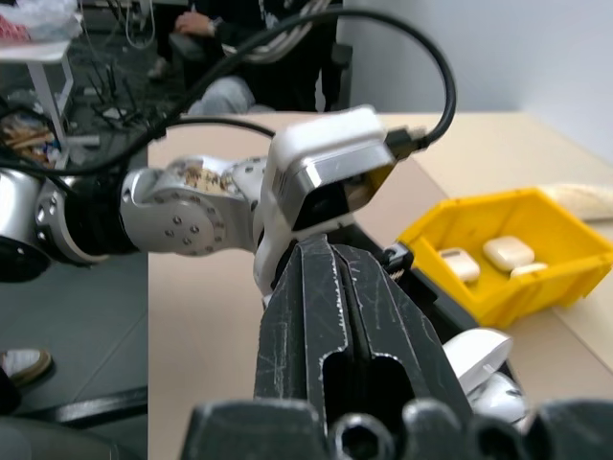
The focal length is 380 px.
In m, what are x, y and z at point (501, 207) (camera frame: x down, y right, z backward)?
(-0.022, 0.210, -0.397)

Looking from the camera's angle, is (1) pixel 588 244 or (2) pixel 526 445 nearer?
(2) pixel 526 445

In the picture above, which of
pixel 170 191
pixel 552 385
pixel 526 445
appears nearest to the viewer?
pixel 526 445

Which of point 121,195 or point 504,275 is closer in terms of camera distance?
point 121,195

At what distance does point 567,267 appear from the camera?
31.4cm

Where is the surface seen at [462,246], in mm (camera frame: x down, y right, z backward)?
(20, 174, -411)

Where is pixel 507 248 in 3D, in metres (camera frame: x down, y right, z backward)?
(0.022, 0.223, -0.410)

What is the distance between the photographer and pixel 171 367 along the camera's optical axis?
282 mm

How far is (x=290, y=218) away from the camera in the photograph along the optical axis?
0.157 metres

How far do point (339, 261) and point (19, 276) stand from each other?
10.41 inches

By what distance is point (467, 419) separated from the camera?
5.4cm

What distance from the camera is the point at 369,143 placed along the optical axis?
0.147 meters

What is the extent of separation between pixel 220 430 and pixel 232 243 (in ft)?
0.716

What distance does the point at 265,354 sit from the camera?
0.060 meters

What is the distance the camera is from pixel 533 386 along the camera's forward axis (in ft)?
1.007

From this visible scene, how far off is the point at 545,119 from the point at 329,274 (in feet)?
2.848

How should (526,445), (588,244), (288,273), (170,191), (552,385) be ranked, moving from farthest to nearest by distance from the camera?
(588,244), (552,385), (170,191), (288,273), (526,445)

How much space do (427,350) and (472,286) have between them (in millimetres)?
356

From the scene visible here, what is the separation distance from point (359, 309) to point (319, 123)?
0.097m

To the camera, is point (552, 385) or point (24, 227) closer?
point (24, 227)

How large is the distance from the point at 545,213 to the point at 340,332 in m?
0.437

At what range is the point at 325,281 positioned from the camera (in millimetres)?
70

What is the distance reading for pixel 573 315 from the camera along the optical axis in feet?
1.221
